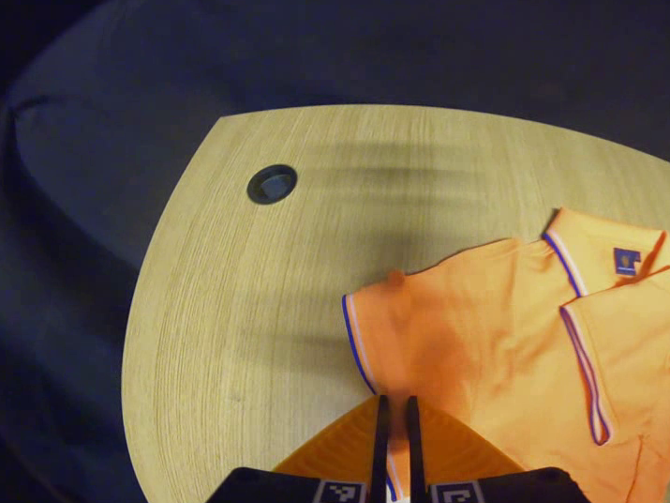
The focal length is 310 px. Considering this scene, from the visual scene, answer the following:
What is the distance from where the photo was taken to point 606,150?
26.1 cm

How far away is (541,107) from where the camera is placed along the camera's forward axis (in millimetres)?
268

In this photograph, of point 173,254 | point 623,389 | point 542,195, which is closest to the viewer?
point 623,389

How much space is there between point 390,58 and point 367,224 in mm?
212

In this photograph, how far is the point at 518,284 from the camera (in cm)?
21.8

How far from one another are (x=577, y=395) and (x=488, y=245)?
17.7 centimetres

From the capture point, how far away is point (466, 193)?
0.274 m

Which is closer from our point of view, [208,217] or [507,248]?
[507,248]

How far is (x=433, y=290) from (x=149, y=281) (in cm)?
31.3

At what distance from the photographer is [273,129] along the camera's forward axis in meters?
0.374

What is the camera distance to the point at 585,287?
200 millimetres

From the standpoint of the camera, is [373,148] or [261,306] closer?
[261,306]

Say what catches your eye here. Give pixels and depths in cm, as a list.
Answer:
- orange shirt (545, 351): 18.8 cm
- wooden table (246, 304): 26.9 cm

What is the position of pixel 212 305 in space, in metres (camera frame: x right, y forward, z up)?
(-0.124, 0.277, -0.057)

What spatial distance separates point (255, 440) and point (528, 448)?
0.771 feet

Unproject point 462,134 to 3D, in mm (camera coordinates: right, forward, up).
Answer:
(144, 311, 163)

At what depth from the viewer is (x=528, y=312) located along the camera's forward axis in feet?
0.676

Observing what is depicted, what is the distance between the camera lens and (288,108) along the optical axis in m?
0.380
